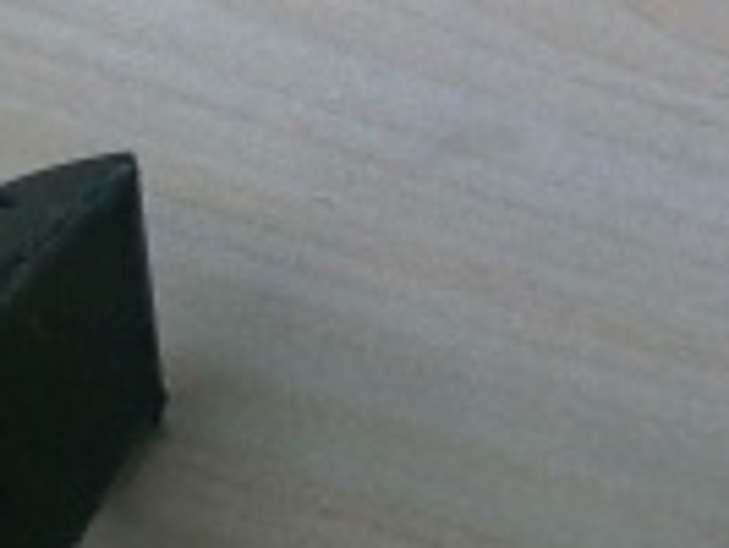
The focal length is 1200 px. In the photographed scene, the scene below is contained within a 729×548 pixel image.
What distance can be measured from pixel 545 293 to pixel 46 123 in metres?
0.050

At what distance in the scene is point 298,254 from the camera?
0.108 meters

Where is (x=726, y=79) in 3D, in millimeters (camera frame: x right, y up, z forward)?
(34, 18, 108)

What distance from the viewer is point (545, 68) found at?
111 millimetres

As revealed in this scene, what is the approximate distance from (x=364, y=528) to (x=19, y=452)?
0.033 m

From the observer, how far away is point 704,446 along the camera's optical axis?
0.315 ft

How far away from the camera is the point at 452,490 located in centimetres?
9.8

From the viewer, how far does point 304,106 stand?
0.373 ft

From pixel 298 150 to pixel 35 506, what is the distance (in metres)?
0.046

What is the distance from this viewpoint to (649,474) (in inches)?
3.78

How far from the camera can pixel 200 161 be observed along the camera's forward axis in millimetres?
113

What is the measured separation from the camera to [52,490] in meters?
0.078

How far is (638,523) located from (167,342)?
42mm

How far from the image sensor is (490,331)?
0.336 ft

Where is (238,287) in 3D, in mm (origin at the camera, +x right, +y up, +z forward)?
(-10, -1, 108)

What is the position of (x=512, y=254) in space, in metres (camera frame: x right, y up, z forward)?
(0.013, 0.002, 0.105)
